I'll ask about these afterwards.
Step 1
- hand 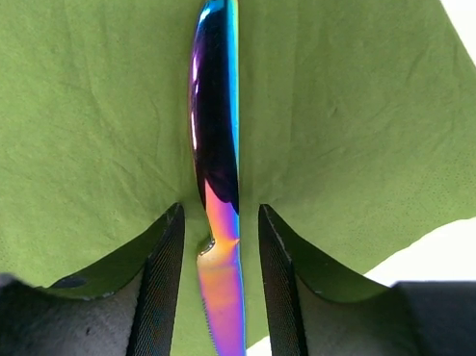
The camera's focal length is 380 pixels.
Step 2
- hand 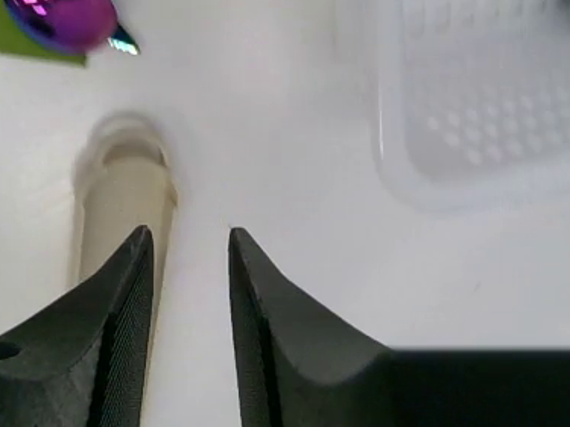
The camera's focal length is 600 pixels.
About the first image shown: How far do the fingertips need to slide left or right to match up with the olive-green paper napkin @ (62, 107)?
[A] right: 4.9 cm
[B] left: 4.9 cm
B
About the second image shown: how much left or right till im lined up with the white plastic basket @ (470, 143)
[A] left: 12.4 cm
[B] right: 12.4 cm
B
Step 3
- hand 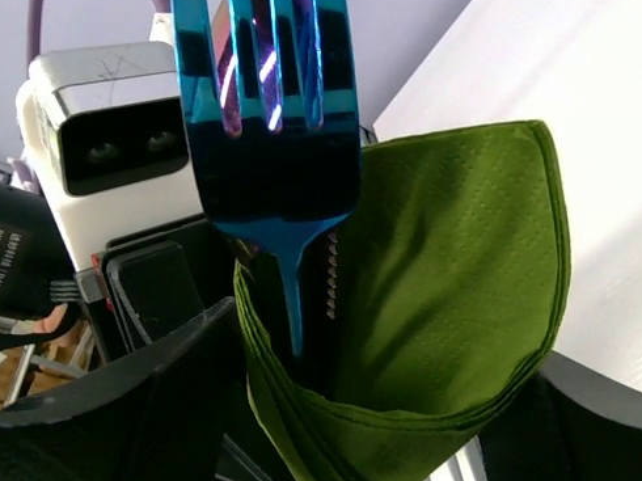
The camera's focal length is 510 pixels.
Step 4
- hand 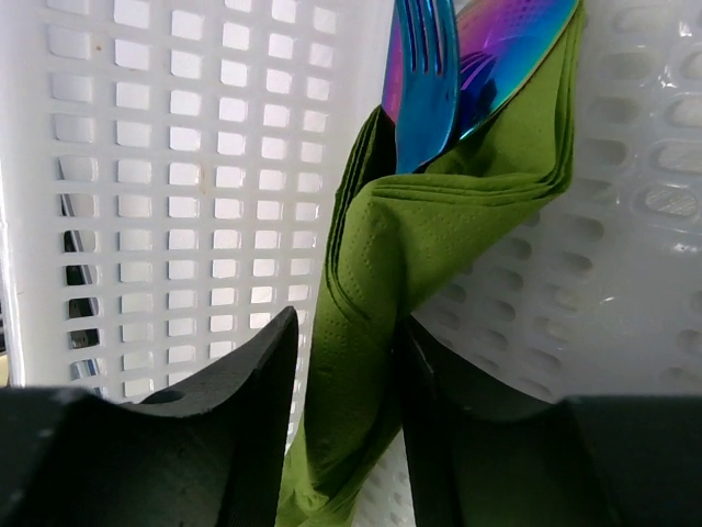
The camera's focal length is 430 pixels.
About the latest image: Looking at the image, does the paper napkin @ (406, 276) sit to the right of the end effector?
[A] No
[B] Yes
B
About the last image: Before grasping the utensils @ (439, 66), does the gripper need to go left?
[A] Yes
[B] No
B
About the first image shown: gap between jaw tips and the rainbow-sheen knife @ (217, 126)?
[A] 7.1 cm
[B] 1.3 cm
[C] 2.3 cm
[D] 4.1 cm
D
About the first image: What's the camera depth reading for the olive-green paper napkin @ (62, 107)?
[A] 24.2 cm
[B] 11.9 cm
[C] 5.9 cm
B
